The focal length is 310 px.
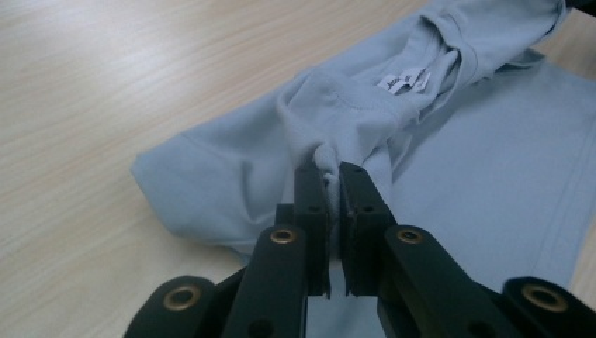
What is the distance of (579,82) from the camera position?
11.88 inches

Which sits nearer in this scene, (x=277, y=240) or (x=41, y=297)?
(x=277, y=240)

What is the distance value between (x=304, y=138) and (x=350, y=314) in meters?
0.093

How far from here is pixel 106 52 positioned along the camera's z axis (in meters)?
0.244

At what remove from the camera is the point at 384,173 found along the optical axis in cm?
17.8

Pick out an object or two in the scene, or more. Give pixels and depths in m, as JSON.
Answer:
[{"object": "white neck label", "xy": [404, 80], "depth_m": 0.221}]

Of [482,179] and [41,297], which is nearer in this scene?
[41,297]

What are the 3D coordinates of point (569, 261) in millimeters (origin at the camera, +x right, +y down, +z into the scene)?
(169, 57, 188)

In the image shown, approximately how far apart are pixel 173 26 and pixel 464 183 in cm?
27.5

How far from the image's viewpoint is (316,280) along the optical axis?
0.266 feet

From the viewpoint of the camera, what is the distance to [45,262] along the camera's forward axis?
15.3 centimetres

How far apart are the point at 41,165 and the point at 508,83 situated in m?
0.374

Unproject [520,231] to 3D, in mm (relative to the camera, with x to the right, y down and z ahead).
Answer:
(144, 40, 196)

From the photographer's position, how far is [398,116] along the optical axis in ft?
0.632

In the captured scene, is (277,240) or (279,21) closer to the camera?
(277,240)

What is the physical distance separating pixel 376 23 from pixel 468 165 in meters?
0.182

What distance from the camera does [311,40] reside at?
286mm

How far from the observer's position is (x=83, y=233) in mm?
163
